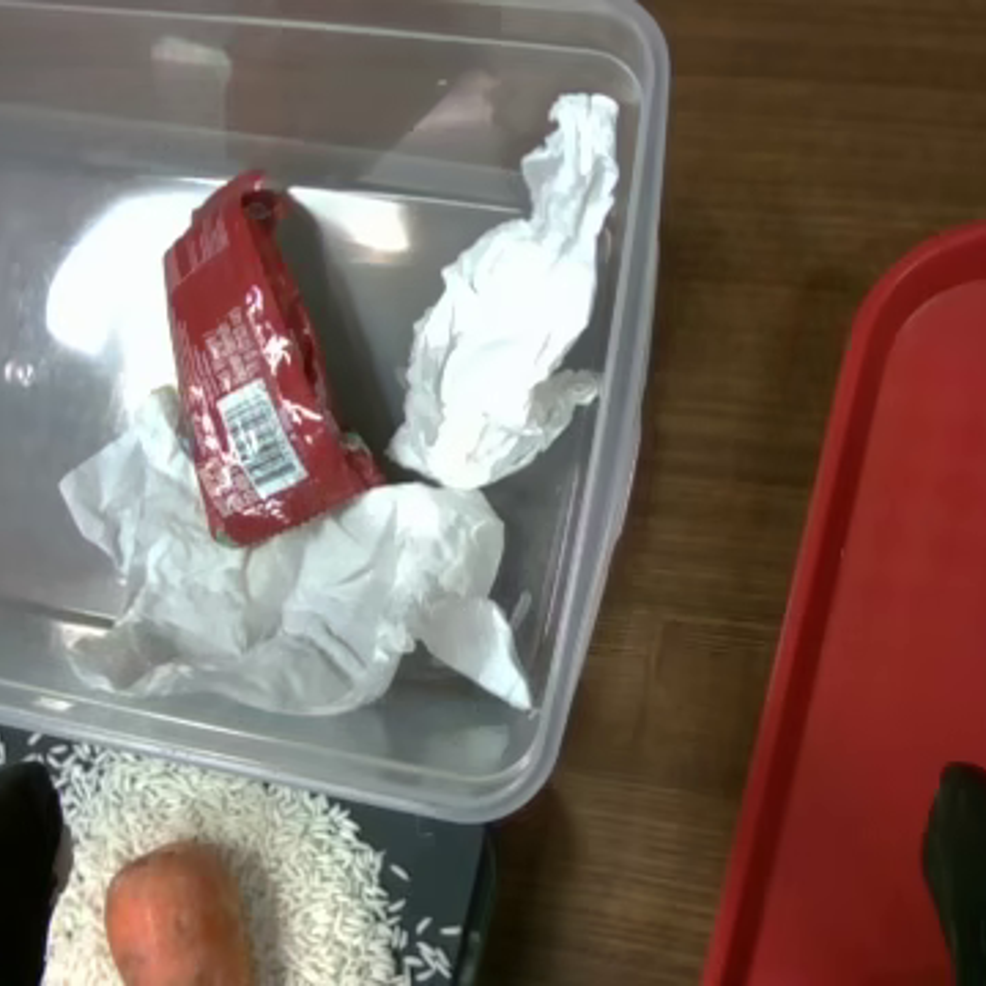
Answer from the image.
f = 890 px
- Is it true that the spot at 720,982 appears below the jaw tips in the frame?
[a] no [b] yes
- [b] yes
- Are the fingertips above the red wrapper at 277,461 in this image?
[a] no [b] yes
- [a] no
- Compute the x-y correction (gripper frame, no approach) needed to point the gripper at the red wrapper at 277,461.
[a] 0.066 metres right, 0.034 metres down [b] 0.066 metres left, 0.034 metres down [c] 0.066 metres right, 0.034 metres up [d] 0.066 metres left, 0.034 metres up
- [b] 0.066 metres left, 0.034 metres down
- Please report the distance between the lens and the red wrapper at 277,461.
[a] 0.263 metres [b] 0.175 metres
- [a] 0.263 metres
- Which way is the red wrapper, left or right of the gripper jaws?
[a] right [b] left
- [b] left
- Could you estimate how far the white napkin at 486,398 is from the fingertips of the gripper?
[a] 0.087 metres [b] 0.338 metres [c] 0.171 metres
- [c] 0.171 metres
